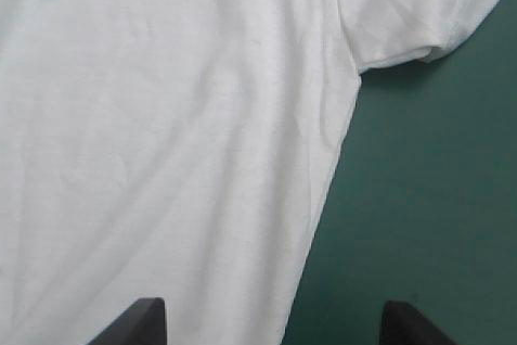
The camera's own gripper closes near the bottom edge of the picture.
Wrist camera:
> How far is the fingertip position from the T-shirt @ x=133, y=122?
~6.3 inches.
